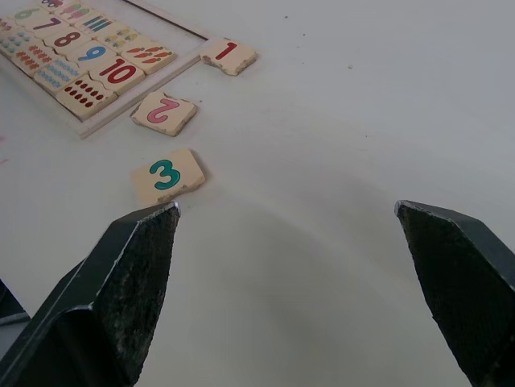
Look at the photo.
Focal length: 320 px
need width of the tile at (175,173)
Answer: I'd say 1.4in.
